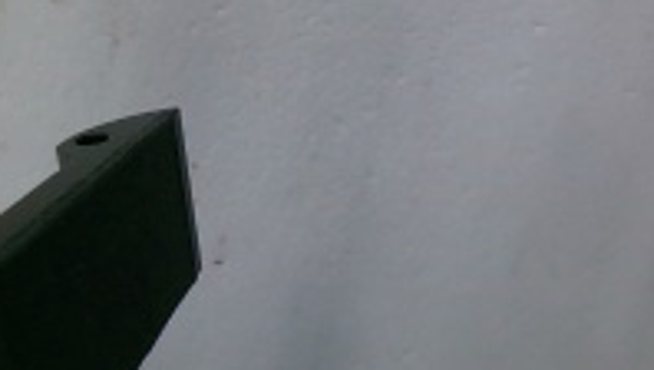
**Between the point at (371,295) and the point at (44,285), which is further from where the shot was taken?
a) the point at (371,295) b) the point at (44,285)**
a

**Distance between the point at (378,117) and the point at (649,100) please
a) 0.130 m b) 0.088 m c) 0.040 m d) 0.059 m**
b

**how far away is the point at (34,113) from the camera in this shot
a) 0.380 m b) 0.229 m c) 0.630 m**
b

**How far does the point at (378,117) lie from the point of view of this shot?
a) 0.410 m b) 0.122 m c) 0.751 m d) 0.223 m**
d

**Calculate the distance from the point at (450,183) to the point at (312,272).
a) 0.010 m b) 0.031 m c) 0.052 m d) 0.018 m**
c

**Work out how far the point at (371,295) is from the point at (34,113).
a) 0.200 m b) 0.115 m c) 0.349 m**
b

